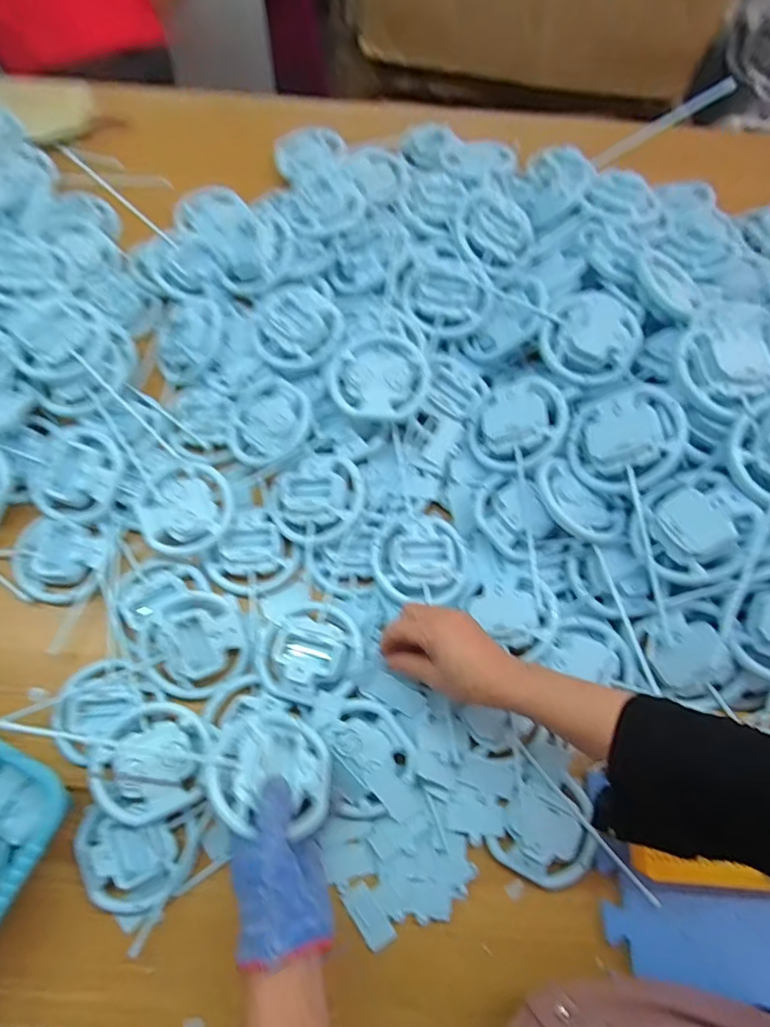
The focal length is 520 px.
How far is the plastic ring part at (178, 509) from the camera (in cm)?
54.6
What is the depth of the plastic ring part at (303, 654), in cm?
49.5
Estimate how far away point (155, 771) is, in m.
0.458
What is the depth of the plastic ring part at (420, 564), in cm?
53.2
